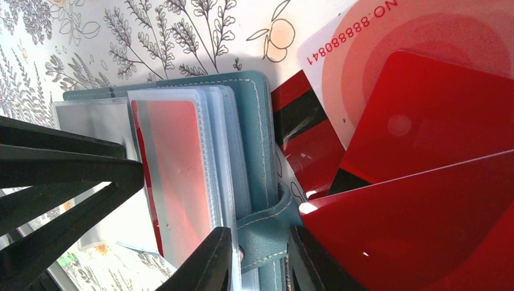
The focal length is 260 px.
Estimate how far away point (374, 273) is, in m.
0.081
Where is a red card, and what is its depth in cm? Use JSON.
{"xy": [436, 122], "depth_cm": 6.5}
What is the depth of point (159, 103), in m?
0.105
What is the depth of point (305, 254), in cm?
7.1
